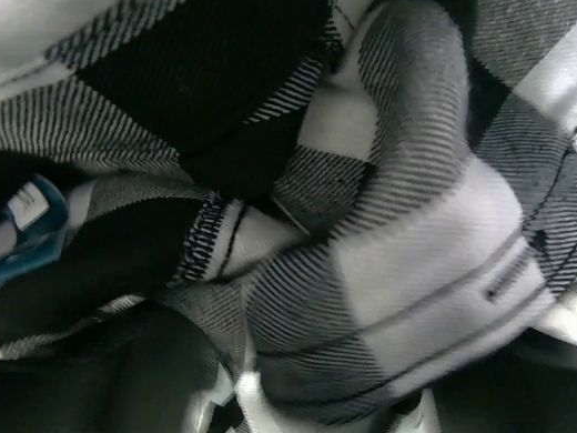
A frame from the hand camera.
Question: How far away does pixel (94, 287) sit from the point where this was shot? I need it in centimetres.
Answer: In camera coordinates, pixel (94, 287) has a depth of 8.6 cm.

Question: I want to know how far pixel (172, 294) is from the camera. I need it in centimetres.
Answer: In this image, the depth of pixel (172, 294) is roughly 8.8 cm.

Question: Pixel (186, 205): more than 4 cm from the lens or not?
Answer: yep

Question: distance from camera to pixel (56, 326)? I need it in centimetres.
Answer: Measured from the camera, pixel (56, 326) is 8.6 cm away.

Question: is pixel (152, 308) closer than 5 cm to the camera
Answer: nope

